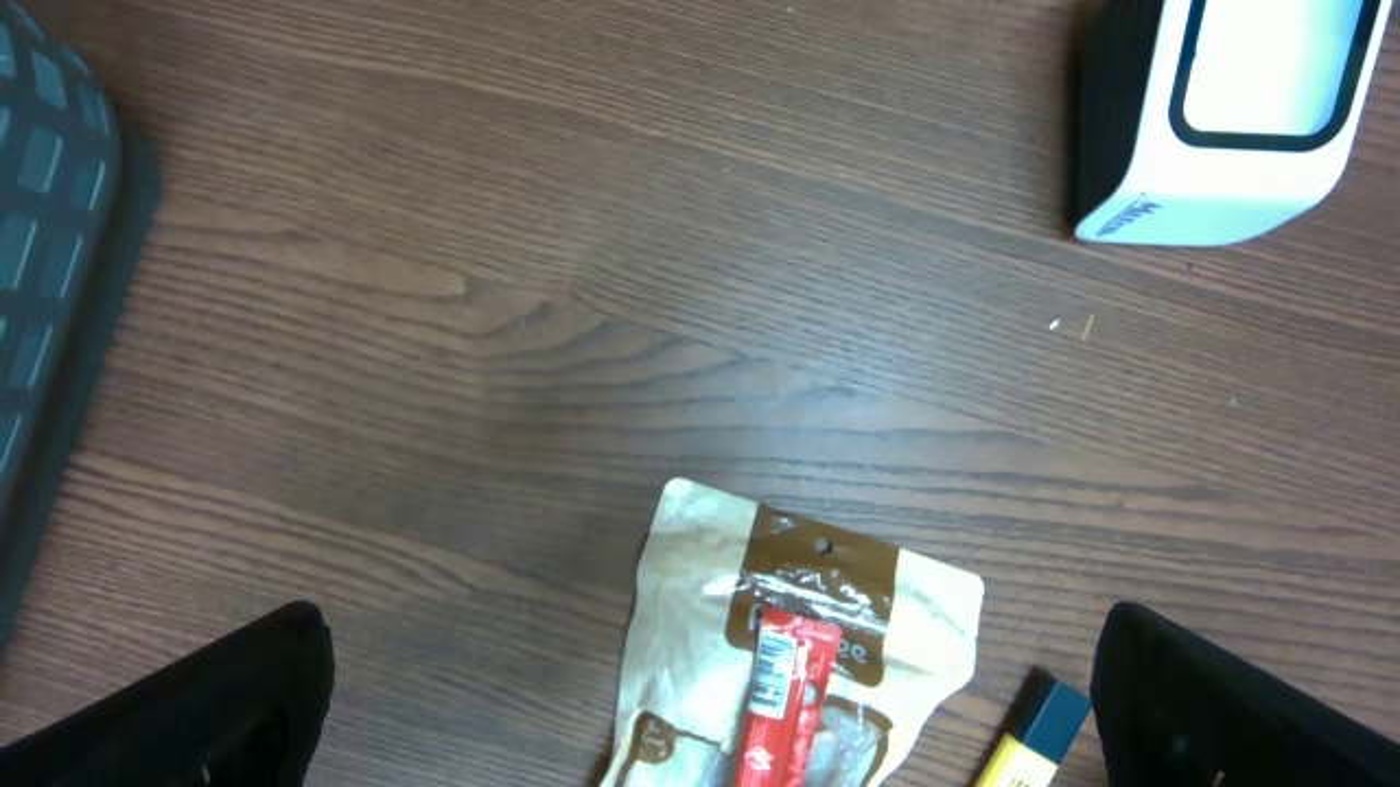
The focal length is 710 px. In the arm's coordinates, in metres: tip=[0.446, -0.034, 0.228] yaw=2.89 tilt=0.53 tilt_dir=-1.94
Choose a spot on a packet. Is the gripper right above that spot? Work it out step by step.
Packet: at (740, 558)
Where the gripper would land: (665, 504)
Error right in the image ~ 0.034 m
Error up in the image ~ -0.024 m
Image right, in the arm's axes = (cos(yaw), sin(yaw)) = (cos(2.89), sin(2.89)) = (-0.969, 0.249)
Image up, in the arm's axes = (-sin(yaw), cos(yaw)) = (-0.249, -0.969)
Move = error right * image right + error up * image up = 0.034 * (-0.969, 0.249) + (-0.024) * (-0.249, -0.969) = (-0.027, 0.032) m
Goal = tip + move = (0.446, -0.034) + (-0.027, 0.032) = (0.419, -0.002) m
Distance to move = sqrt((-0.027)**2 + 0.032**2) = 0.042 m
Lined up (within 0.02 m)? 0.042 >= 0.02, so no
